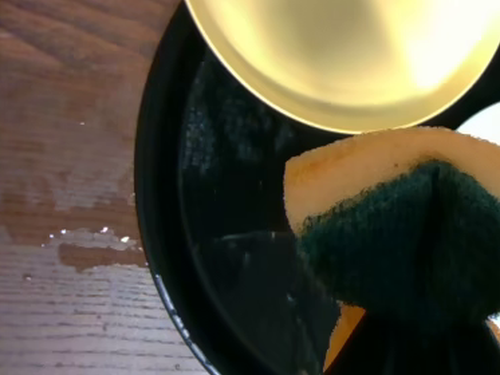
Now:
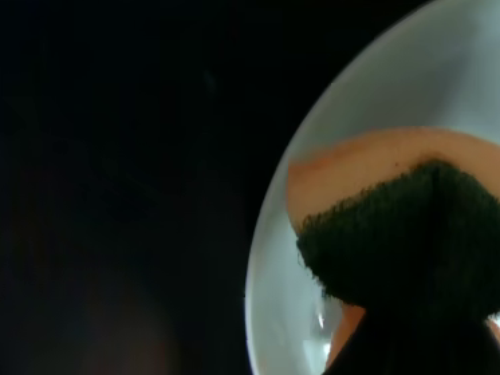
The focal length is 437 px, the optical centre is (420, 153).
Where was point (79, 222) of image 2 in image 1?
[261, 160]
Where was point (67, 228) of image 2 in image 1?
[254, 161]
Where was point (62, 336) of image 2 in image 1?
[233, 216]
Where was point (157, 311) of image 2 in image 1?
[283, 214]
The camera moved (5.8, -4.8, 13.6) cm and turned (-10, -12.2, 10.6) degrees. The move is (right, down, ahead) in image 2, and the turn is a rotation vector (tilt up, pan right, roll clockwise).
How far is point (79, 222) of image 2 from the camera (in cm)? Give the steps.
Match in image 1: (261, 160)
Lens distortion: too large to triangulate
Estimated depth ≈ 12.2 cm
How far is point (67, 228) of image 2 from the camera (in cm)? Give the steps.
Match in image 1: (254, 161)
Lens distortion: too large to triangulate
Estimated depth ≈ 12.1 cm
